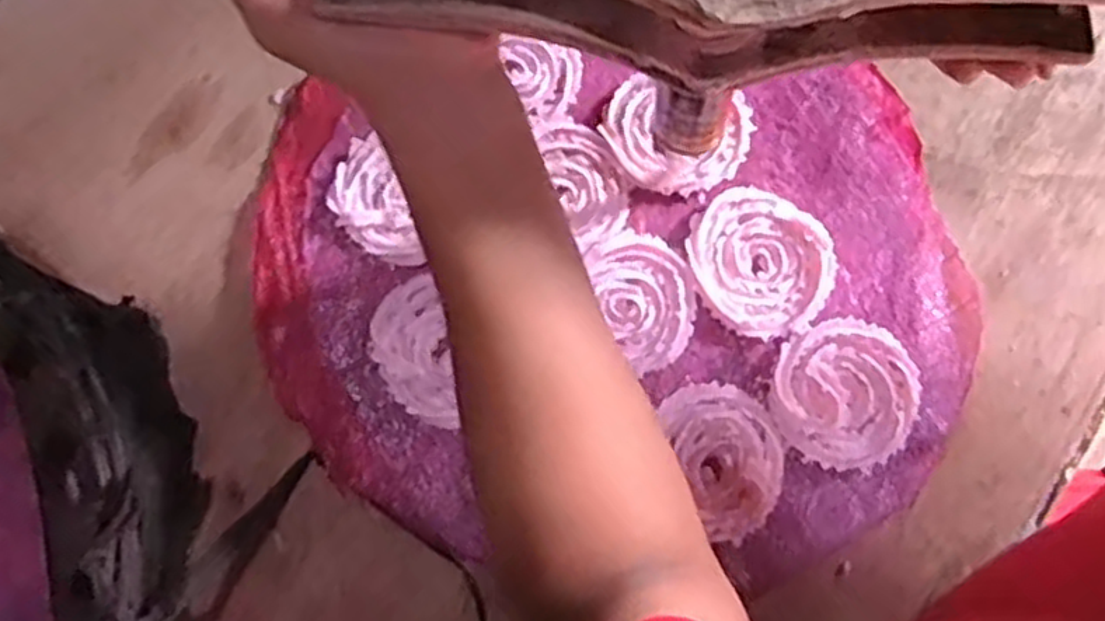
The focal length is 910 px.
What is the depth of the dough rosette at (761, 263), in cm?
48.0
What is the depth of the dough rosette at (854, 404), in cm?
45.9
